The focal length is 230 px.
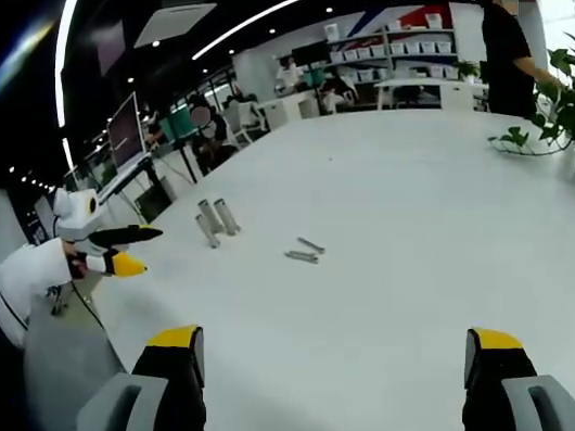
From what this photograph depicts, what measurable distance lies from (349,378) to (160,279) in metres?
0.353

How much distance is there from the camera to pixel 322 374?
0.530ft

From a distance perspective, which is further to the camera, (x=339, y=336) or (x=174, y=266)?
(x=174, y=266)

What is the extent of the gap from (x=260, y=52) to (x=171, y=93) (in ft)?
13.903

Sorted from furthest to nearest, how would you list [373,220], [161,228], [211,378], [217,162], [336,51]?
[336,51] > [217,162] > [161,228] > [373,220] > [211,378]

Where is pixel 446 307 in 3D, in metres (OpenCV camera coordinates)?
(0.146, 0.086, 0.165)

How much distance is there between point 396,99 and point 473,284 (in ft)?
14.268

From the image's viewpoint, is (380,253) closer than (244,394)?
No

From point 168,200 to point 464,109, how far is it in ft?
9.818

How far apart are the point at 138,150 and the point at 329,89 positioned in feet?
13.321

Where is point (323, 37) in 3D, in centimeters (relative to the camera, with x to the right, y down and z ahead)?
(66.4, -432.8, 430.8)

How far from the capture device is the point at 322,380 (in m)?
0.156

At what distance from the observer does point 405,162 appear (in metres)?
0.426

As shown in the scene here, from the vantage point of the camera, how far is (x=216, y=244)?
0.384 meters

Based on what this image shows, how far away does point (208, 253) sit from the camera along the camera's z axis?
0.375 m

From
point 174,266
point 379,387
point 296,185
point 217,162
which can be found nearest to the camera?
point 379,387

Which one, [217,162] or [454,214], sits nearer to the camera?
[454,214]

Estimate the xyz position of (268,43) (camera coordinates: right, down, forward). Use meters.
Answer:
(-0.656, -4.238, 4.553)

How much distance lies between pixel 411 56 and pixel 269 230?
5.471m

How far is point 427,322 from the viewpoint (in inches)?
6.38

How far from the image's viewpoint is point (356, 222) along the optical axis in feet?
1.037

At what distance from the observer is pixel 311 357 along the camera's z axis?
178 mm

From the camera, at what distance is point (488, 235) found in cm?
20.6
